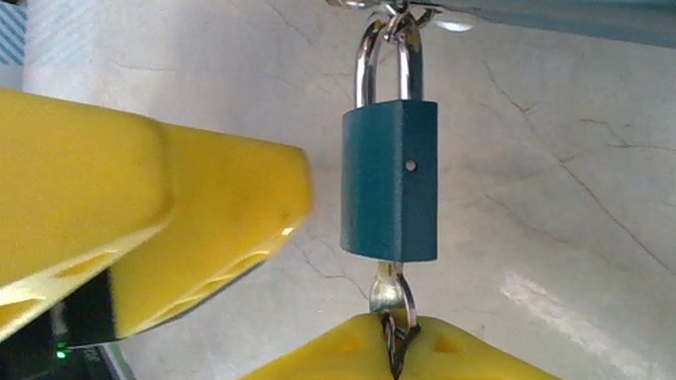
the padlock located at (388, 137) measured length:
1.4 inches
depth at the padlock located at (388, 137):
3.1 inches
